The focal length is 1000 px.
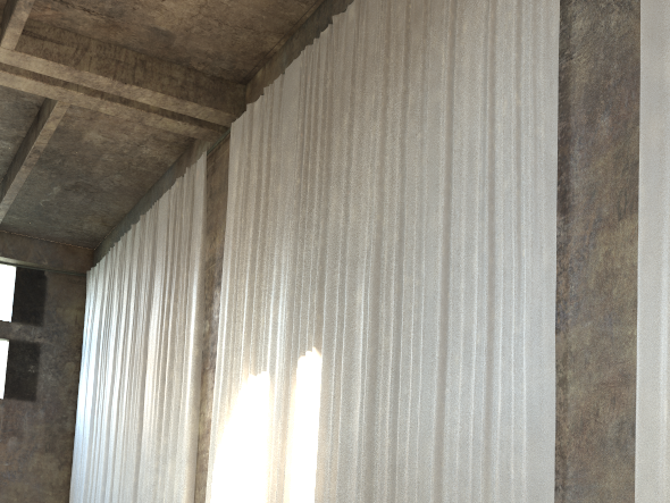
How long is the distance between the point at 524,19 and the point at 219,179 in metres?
8.20

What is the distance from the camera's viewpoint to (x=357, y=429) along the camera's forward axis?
34.7ft

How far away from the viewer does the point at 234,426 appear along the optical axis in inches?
542

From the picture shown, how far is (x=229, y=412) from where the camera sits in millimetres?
14014

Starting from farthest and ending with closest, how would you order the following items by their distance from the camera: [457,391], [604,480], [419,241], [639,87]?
[419,241] → [457,391] → [639,87] → [604,480]

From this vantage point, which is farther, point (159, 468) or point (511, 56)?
point (159, 468)

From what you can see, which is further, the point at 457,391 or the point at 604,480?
the point at 457,391

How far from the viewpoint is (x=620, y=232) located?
7.83 meters

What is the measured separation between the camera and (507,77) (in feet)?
30.9

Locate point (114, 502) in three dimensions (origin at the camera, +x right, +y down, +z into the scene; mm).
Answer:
(-4175, 4674, 18416)

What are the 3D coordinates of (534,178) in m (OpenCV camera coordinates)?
(1.70, -0.61, 8.72)

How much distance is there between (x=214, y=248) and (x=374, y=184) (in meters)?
5.56

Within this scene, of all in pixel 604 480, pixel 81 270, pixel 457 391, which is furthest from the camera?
pixel 81 270

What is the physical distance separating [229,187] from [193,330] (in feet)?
7.62

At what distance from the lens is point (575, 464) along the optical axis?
765 cm

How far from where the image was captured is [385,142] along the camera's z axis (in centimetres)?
1140

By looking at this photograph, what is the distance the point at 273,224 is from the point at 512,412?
6.29 metres

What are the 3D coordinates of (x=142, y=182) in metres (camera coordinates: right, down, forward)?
(-3.74, -1.29, 20.19)

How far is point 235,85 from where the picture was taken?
1632 centimetres

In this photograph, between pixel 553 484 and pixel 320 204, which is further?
pixel 320 204

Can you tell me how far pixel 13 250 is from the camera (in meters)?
23.2

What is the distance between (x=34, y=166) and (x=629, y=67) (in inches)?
554

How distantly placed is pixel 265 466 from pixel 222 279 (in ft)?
13.3
